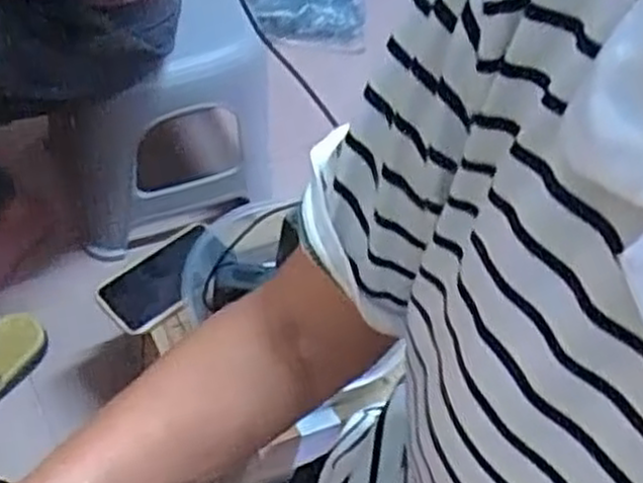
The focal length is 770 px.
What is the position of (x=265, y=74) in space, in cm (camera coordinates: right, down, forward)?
(-8.0, -22.1, 104.4)

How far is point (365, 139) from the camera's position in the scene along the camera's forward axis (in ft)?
1.013

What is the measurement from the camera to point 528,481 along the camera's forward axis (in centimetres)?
26.5

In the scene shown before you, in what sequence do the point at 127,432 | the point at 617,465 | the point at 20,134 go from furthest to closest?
the point at 20,134, the point at 127,432, the point at 617,465

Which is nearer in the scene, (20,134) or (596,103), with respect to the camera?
(596,103)

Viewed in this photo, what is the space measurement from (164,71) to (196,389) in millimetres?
641

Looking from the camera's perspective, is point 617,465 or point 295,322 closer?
point 617,465

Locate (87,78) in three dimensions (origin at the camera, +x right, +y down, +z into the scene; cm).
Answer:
(-26.3, -18.5, 83.9)

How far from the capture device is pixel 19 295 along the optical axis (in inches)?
41.04

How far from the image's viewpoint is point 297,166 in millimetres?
1175

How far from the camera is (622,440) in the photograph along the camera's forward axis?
0.782ft

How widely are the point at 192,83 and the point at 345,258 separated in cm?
68.9

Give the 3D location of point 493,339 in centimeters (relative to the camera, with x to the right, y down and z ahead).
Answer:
(5.2, 3.2, 26.6)

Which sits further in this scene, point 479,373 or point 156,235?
point 156,235

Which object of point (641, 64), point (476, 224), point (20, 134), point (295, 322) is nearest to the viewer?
point (641, 64)

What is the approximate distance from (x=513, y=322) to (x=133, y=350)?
2.621 ft

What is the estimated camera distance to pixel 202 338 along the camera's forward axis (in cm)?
37.3

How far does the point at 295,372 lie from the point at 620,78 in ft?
0.703

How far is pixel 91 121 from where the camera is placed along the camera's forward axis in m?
0.903

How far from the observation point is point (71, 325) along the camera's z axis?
1055mm

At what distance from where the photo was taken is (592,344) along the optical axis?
238mm

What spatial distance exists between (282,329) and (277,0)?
123.2 centimetres

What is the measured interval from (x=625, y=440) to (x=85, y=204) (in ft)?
2.911
